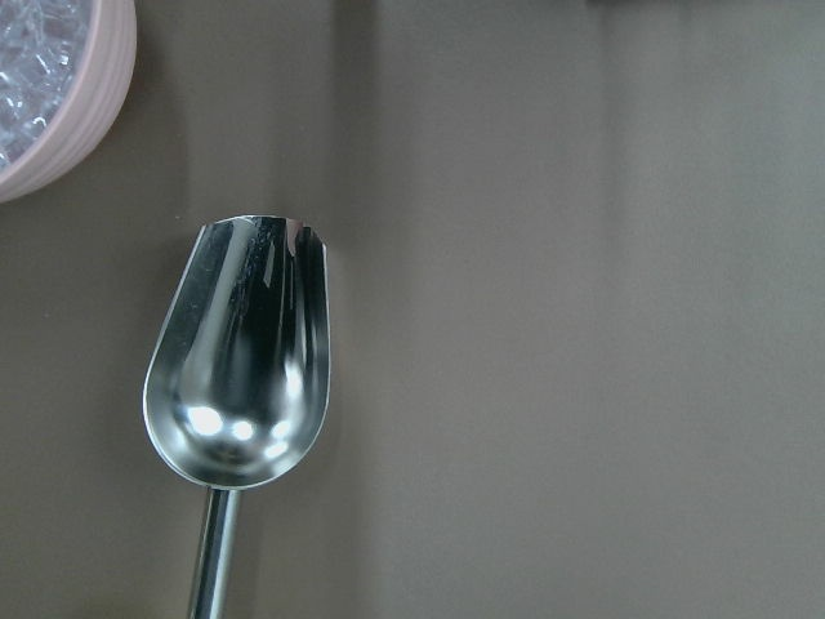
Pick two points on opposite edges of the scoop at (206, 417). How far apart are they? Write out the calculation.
Real size ≈ 9.6 cm
Opposite edges: (143, 417), (324, 417)
Apparent size = 324 - 143 = 181 px
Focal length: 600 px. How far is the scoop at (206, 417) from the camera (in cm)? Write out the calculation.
Distance = focal length * real size / apparent size = 600 * 9.6 / 181 = 31.8 cm
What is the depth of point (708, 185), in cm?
33.6
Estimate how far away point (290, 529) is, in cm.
36.1
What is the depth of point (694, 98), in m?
0.333
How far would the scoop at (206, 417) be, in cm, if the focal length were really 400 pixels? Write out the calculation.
Distance = focal length * real size / apparent size = 400 * 9.6 / 181 = 21.2 cm
